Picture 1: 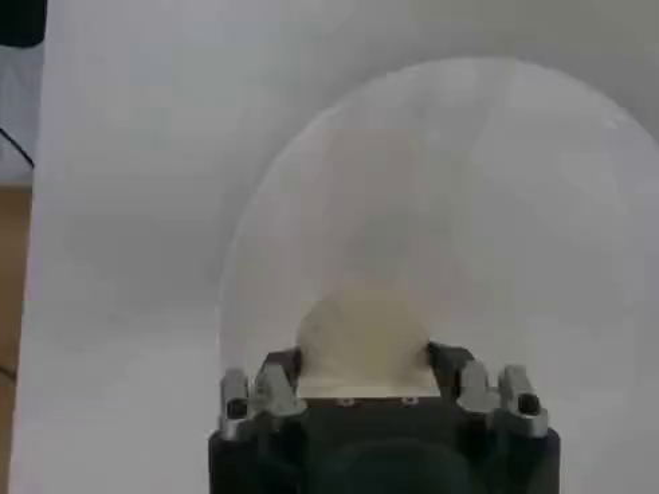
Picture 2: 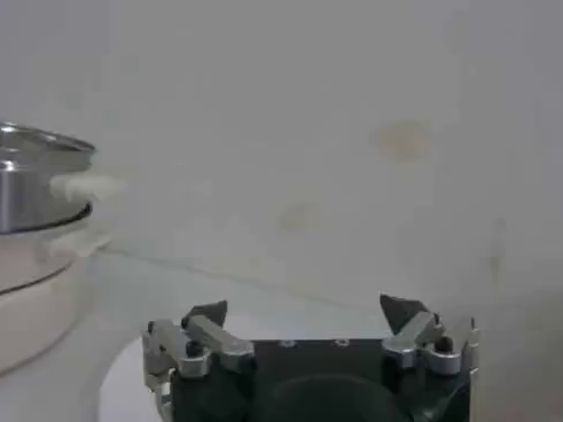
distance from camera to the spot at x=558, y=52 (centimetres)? 56.4
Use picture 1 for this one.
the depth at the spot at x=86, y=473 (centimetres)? 24.9
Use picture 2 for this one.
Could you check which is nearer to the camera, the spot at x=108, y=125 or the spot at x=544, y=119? spot at x=544, y=119
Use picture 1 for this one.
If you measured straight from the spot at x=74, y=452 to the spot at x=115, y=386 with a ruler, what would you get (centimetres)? 4.4
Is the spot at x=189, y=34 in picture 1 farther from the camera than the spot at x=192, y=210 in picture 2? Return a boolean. False
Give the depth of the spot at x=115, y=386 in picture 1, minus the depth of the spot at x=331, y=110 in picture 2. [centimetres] -38.0
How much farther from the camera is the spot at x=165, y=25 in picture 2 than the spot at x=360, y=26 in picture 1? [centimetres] 38.2
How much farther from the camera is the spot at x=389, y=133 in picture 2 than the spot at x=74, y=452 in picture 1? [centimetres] 37.6
